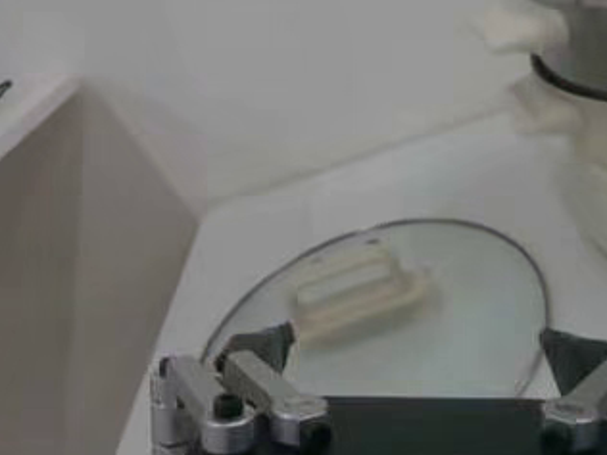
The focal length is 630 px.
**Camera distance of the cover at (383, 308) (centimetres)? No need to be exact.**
approximately 46 cm

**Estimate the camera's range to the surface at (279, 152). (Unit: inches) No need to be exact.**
approximately 30 in

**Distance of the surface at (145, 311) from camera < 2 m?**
yes

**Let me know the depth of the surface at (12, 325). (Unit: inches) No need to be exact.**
approximately 35 in

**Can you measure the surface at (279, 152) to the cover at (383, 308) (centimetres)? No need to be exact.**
approximately 35 cm

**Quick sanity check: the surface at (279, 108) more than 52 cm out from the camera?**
yes

